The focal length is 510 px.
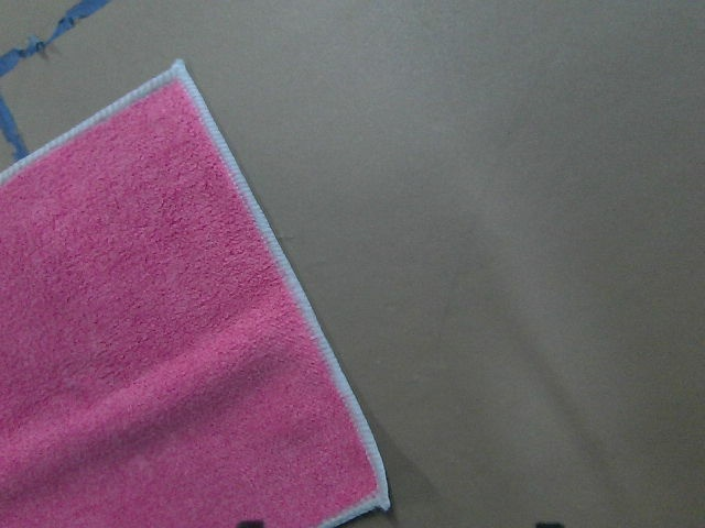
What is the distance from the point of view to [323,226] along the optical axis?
0.25 meters

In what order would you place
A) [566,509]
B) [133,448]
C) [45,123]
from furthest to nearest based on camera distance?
[45,123] → [133,448] → [566,509]

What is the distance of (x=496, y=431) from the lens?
0.24 metres

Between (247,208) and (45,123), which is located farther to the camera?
(45,123)

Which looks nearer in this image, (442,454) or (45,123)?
(442,454)

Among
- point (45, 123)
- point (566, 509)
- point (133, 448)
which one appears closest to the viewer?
point (566, 509)

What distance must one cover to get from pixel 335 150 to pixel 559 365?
0.485 feet

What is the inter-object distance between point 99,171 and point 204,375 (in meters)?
0.12

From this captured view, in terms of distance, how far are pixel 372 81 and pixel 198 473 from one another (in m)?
0.21

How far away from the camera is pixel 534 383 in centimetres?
23.5

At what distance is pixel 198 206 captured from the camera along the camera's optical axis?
261 millimetres

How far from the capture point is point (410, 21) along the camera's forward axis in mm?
252

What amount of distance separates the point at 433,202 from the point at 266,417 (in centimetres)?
13.3

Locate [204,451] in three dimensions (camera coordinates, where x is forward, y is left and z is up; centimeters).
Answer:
(25.4, 7.5, -9.5)

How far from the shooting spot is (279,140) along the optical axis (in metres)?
0.26

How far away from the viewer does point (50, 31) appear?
281mm

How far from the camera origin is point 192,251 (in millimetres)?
260

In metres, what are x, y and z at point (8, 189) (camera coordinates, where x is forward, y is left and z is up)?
(0.279, 0.190, 0.040)

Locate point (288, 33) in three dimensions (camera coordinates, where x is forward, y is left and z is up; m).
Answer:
(0.261, 0.034, 0.118)

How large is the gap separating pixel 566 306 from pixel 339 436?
0.403 ft

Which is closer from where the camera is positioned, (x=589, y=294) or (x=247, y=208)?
(x=589, y=294)

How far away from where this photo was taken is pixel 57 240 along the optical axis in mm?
272

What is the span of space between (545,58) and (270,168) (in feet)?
0.47
